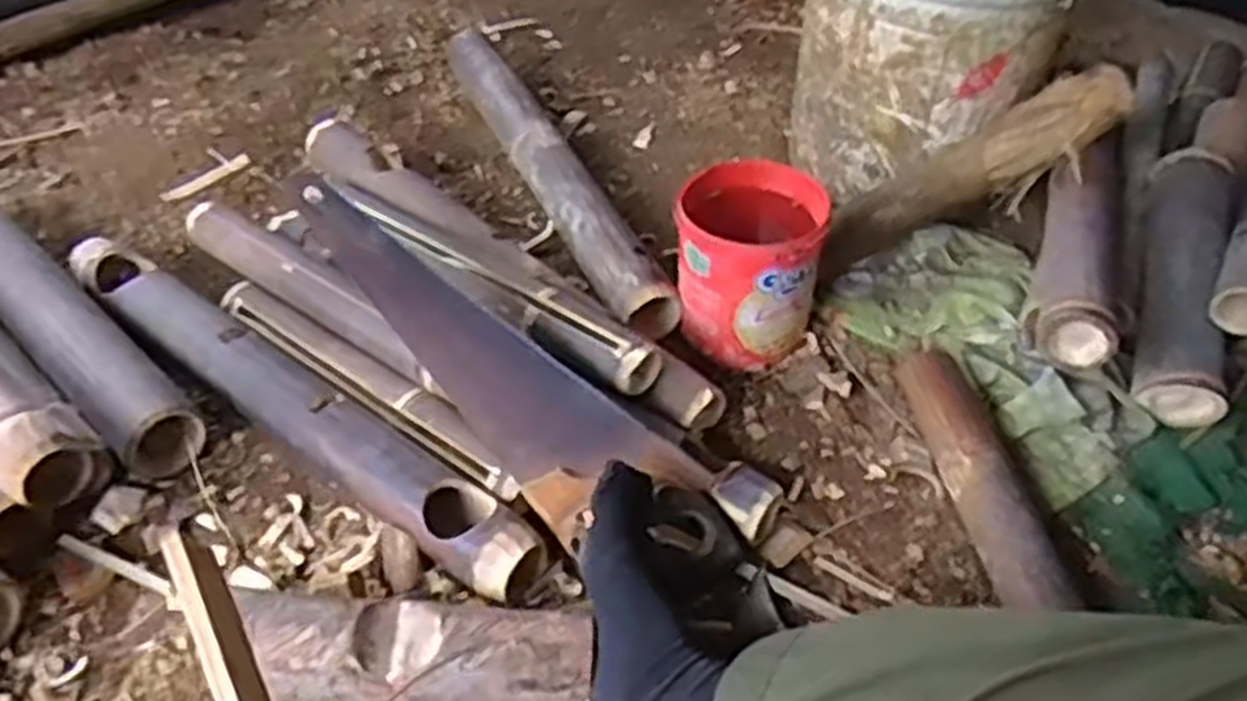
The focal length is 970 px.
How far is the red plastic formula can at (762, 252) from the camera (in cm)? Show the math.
Edge pixels: (752, 158), (752, 371)
True size ≈ 21.0 cm
Apparent size = 371 - 158 = 213 px
Distance = focal length × true size / apparent size = 970 × 21.0 / 213 = 95.6 cm
